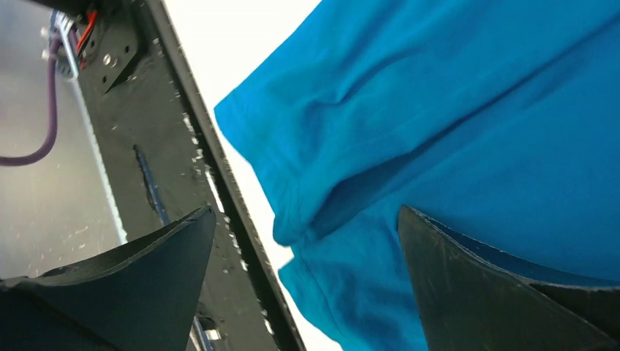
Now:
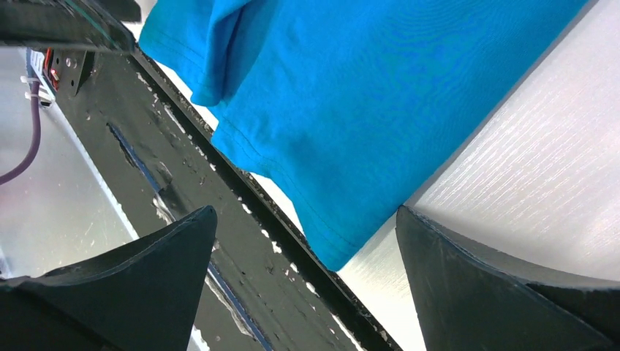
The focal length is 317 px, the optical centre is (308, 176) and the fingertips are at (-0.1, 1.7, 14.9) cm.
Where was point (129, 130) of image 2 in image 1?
[156, 166]
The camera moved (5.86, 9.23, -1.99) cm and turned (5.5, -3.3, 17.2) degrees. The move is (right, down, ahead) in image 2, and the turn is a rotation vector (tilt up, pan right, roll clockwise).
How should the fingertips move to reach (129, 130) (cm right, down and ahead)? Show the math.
Match in image 1: (156, 166)
Lens distortion: small
With the camera's turn undone = (156, 166) rotated by (-5.5, 3.3, -17.2) degrees = (185, 238)
Shift in y = 238 - 130 = 108 px
Pixels from centre = 238 - 176 = 62 px
Depth = (focal length * move down - pixels from centre * move ahead) / shift = (317 * 9.23 - 62 * (-1.99)) / 108 = (2925.91 - (-123.38)) / 108 = 3049.29 / 108 = 28.2 cm
Right of the camera ≈ -16.1 cm
Down from the camera ≈ -4.2 cm
Offset = (right, down, depth) - fingertips = (-16.1, -4.2, 28.2) - (-0.1, 1.7, 14.9) = (-16.0, -5.9, 13.3) cm
Is that point where the fingertips would close? no
